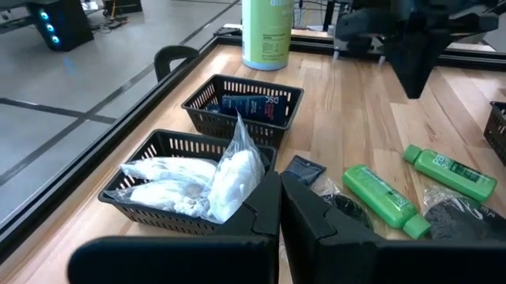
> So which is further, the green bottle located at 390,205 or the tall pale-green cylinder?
The tall pale-green cylinder
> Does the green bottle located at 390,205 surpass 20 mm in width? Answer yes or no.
Yes
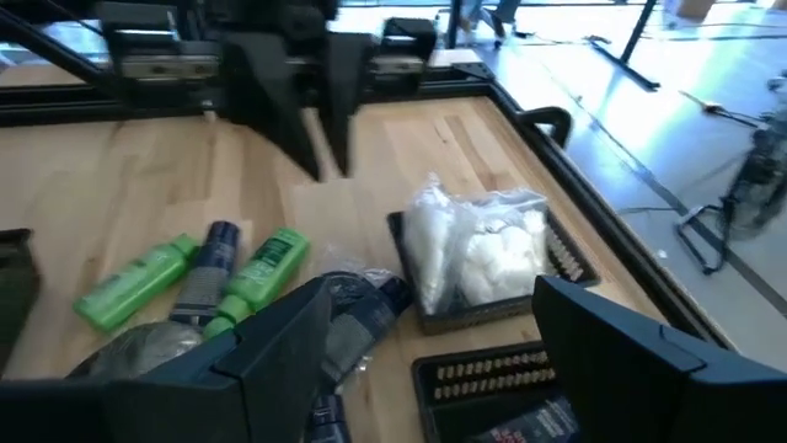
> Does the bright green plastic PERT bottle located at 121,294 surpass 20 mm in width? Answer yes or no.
Yes
